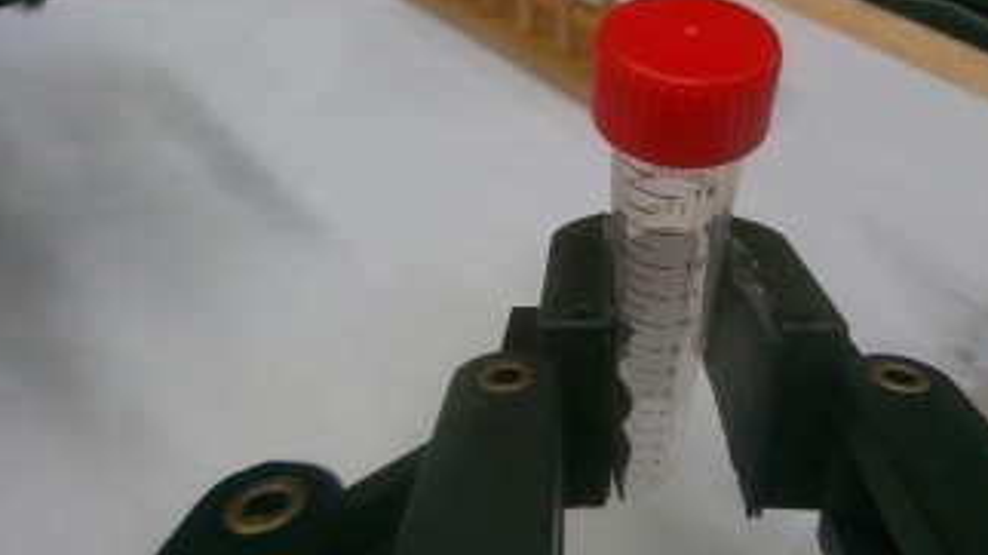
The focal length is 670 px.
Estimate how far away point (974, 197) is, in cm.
32.9
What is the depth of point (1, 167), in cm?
30.5
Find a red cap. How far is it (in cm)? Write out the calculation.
Location: (685, 81)
Edges: (593, 79), (777, 79)
Size in the image = 777 - 593 = 184 px
Actual size ≈ 1.7 cm
Distance = focal length × actual size / size in the image = 670 × 1.7 / 184 = 6.2 cm
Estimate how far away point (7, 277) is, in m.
0.263
